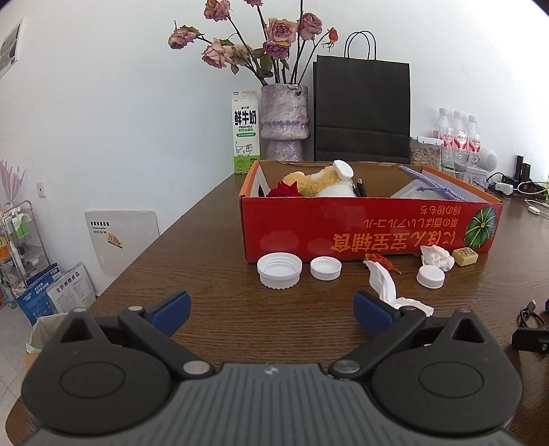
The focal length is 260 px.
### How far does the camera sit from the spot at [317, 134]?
The distance between the lens and the spot at [317, 134] is 614 mm.

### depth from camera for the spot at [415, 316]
The scene depth at the spot at [415, 316] is 83 mm.

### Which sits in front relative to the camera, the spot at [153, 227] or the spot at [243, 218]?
In this photo, of the spot at [153, 227] and the spot at [243, 218], the one closer to the camera is the spot at [243, 218].

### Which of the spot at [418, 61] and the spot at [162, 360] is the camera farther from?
For the spot at [418, 61] versus the spot at [162, 360], the deeper object is the spot at [418, 61].

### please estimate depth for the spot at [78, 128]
Seen from the camera, the spot at [78, 128] lies at a depth of 792 mm.

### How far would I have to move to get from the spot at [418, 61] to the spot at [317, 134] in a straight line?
The spot at [317, 134] lies at a distance from the spot at [418, 61] of about 436 mm.

